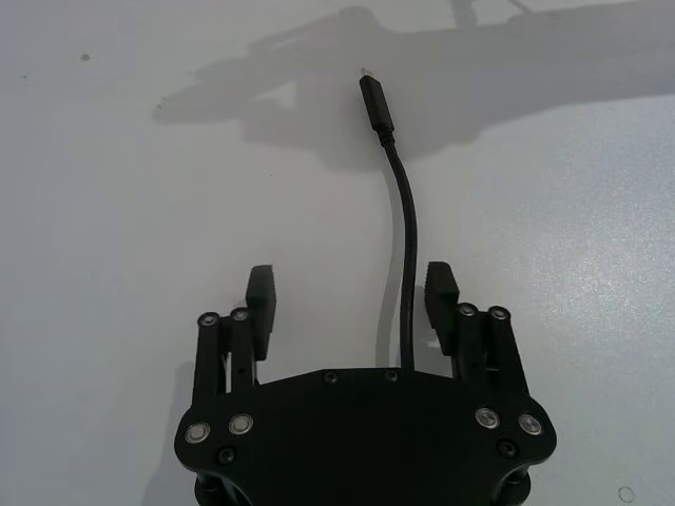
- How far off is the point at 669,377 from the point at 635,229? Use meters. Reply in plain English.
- Around 0.066m, point to point.
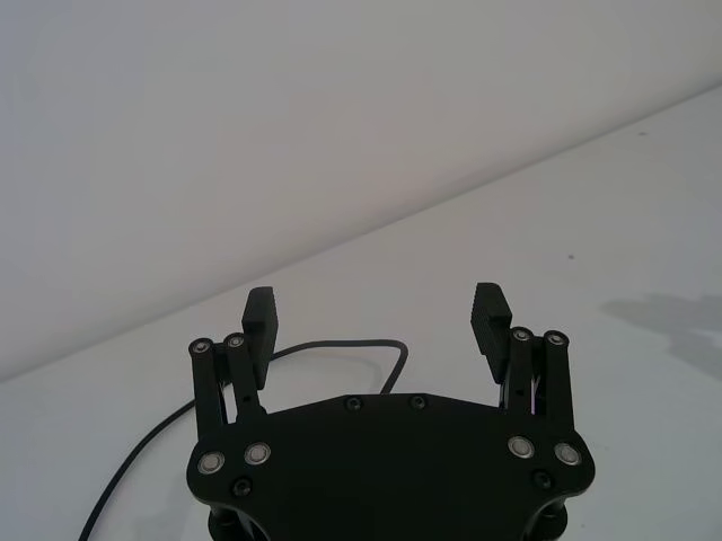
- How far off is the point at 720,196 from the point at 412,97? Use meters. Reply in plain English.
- Around 0.334m, point to point.
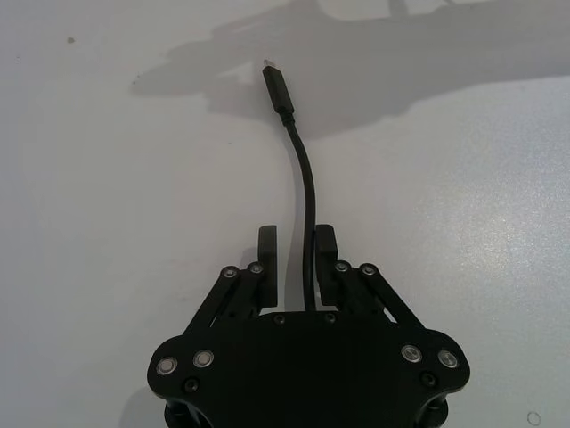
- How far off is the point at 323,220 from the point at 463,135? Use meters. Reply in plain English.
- Around 0.096m, point to point.
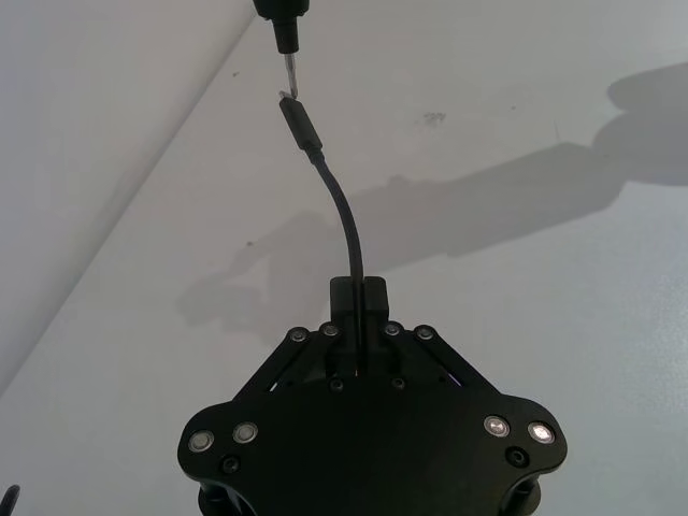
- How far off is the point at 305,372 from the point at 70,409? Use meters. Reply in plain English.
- Around 0.281m, point to point.
